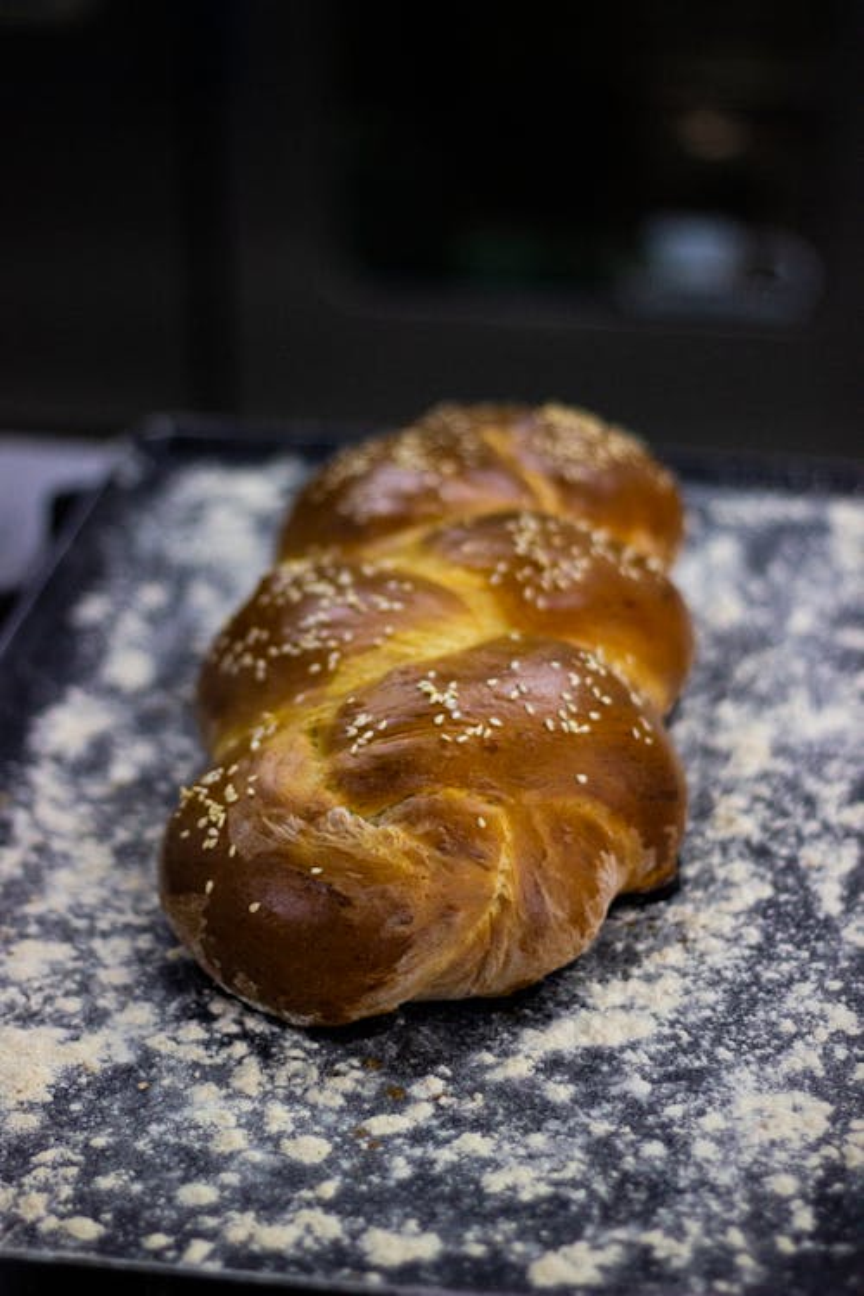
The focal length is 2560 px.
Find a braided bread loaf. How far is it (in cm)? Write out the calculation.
Position in the image: (441, 723)
Endpoints: (285, 1018), (597, 422)
Span in pixels = sqrt((597 - 285)^2 + (1018 - 422)^2) = 673 px
Actual span ≈ 19.0 cm
Distance from the camera = focal length * actual span / span in pixels = 2560 * 19.0 / 673 = 72.3 cm
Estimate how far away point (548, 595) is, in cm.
77.1
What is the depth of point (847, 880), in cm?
74.6
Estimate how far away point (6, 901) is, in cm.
73.6
